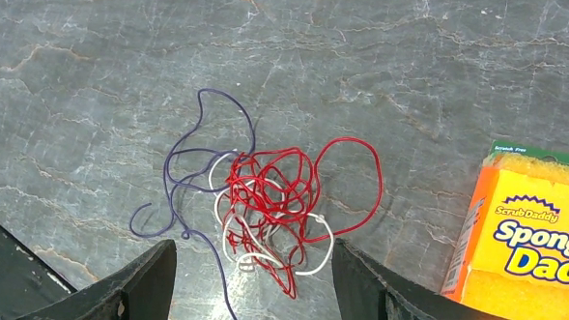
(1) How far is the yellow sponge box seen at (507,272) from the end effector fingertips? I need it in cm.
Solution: 11.9 cm
